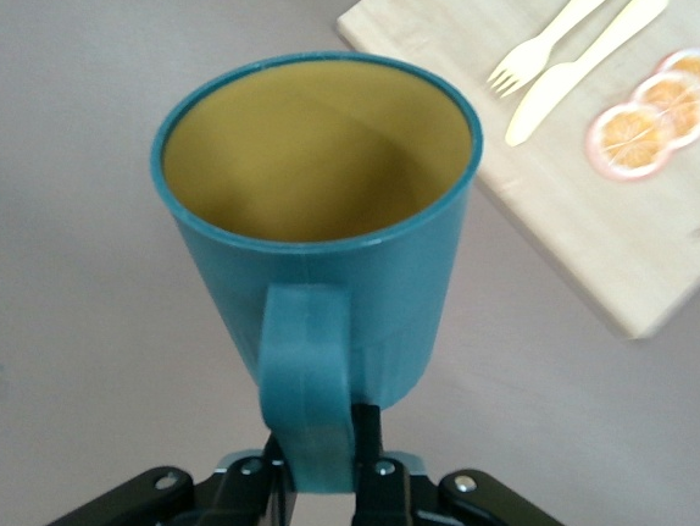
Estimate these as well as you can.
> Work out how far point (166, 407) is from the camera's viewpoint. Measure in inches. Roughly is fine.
Approx. 13 in
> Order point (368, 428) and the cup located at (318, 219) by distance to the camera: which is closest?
Point (368, 428)
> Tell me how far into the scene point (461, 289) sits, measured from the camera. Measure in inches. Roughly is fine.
Approx. 14 in
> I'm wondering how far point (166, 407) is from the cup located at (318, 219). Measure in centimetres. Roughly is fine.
Approx. 24 cm
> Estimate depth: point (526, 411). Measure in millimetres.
Approx. 338 mm
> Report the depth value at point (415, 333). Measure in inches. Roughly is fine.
Approx. 5 in
